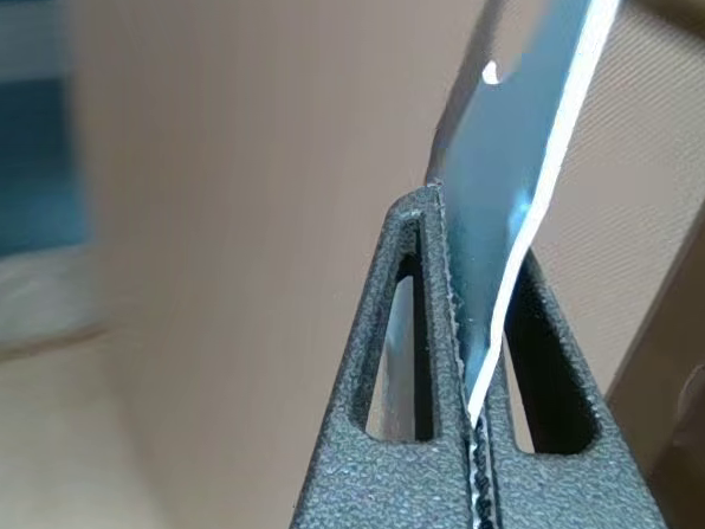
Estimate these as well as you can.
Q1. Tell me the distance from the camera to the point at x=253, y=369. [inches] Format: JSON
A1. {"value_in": 21.5}

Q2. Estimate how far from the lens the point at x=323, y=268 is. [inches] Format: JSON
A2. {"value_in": 15.7}

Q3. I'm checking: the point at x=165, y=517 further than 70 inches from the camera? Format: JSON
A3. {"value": false}

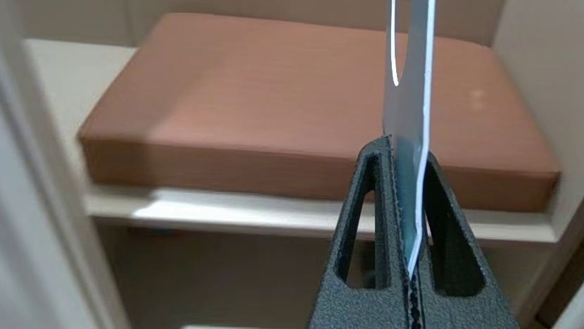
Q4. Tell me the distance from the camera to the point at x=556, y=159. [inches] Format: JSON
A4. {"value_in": 25.3}

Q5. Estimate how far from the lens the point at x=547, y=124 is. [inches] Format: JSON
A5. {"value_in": 26.9}

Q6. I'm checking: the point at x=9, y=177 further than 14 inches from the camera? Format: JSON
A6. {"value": true}

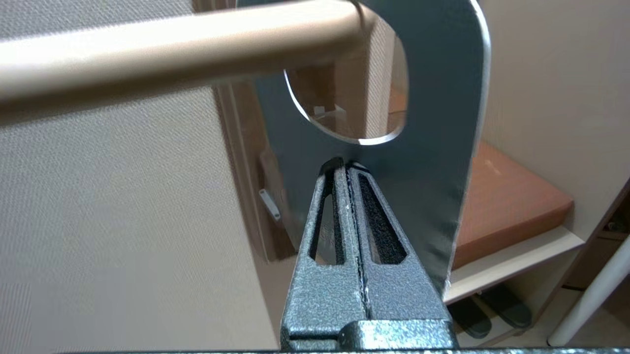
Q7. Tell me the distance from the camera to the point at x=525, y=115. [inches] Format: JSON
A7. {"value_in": 32.3}

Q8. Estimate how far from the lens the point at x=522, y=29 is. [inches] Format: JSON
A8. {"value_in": 30.5}

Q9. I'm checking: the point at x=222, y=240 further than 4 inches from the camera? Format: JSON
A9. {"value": true}

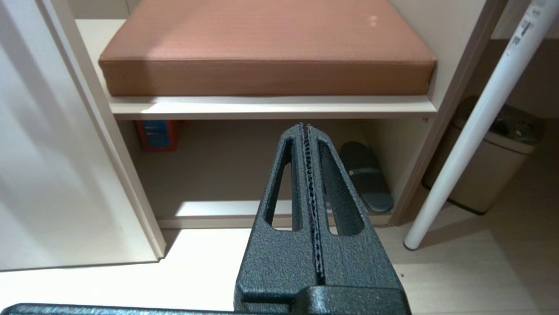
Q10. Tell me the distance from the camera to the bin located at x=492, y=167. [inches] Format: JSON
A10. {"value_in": 34.5}

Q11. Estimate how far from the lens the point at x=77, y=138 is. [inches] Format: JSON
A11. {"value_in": 21.6}

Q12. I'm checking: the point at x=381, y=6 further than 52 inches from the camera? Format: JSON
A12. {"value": false}

